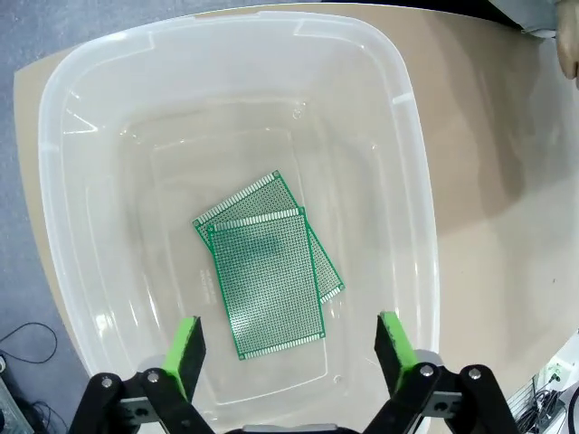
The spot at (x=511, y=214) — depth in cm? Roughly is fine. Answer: Maybe 35 cm.
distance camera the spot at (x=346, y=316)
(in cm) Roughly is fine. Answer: It's about 29 cm away.
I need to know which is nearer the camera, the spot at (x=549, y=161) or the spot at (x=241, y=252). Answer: It looks like the spot at (x=241, y=252) is nearer.
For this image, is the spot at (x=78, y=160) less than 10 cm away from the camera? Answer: no
